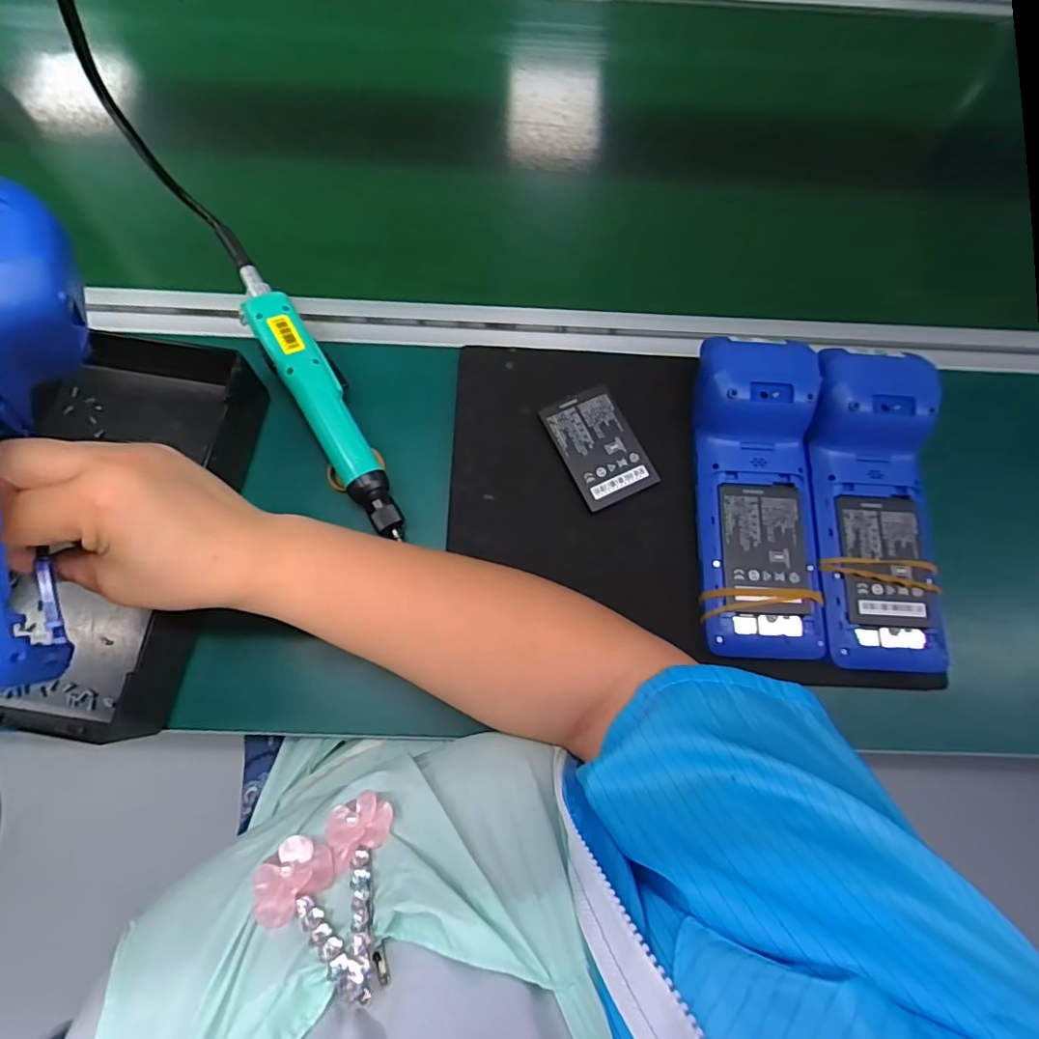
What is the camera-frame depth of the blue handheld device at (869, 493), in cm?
38.4
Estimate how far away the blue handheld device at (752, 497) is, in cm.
37.7
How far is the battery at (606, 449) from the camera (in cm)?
41.1
